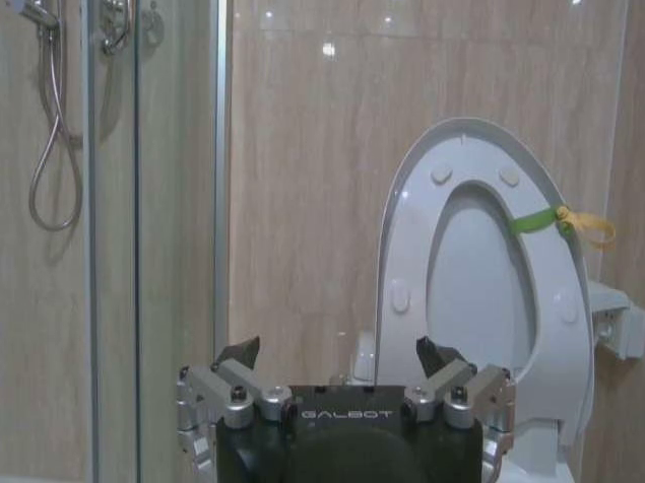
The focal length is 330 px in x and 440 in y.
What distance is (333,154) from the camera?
969mm

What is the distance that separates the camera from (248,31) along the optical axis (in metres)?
0.957

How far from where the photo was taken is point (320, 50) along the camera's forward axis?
0.944m

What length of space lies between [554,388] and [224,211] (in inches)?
33.37

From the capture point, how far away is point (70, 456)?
1.026 meters

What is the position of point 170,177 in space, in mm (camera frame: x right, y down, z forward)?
(-337, -108, 729)

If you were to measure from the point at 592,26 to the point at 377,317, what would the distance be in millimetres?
908

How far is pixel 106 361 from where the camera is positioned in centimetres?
54.8

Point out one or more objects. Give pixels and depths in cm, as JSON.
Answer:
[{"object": "raised lid", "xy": [474, 261], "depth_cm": 67.8}]

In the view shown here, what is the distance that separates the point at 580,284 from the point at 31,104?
1.418 metres

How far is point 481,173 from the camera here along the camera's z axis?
65.8 cm

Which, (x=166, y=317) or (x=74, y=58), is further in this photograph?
(x=74, y=58)

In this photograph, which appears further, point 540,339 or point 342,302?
point 342,302

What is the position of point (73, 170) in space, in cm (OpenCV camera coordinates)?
(-72.8, -15.5, 96.7)

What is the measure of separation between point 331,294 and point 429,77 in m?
0.549

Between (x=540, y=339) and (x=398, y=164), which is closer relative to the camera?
(x=540, y=339)

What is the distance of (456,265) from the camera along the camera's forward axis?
26.72 inches

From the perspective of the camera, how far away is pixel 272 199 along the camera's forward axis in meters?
0.989
